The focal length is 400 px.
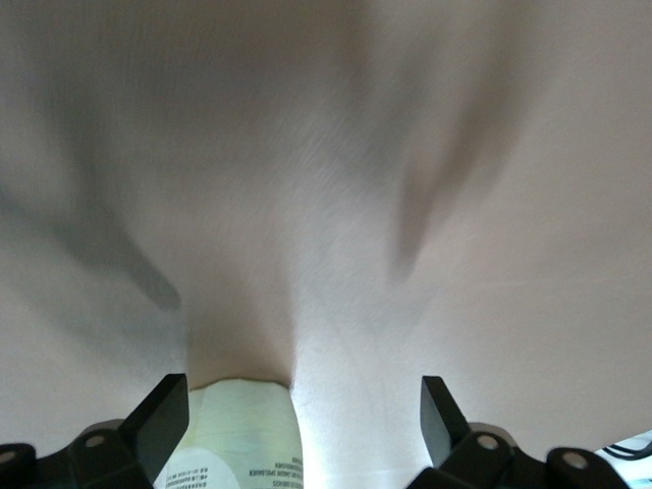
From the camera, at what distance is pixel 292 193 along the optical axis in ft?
0.381

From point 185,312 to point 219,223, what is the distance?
56mm

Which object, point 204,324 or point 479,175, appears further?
point 204,324

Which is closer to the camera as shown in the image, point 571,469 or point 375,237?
point 571,469

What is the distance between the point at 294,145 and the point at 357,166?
0.062ft

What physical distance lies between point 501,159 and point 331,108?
53 mm

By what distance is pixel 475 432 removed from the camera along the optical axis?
11.0 cm

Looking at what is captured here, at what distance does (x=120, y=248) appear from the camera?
0.418 feet

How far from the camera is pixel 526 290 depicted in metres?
0.175

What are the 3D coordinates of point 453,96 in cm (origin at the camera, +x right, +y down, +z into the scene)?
(3.1, -3.8, 9.7)

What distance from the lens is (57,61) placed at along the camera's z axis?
8.1cm

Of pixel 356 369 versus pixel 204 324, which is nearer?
pixel 204 324

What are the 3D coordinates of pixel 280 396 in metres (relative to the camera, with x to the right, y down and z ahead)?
(-0.027, 0.083, 0.220)

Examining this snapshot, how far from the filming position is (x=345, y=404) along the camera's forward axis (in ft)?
0.898

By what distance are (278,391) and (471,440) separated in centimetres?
13.8

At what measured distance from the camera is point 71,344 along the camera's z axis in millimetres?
172

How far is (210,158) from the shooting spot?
0.341 feet

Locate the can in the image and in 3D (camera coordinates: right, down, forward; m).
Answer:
(243, 437), at (-0.041, 0.091, 0.189)
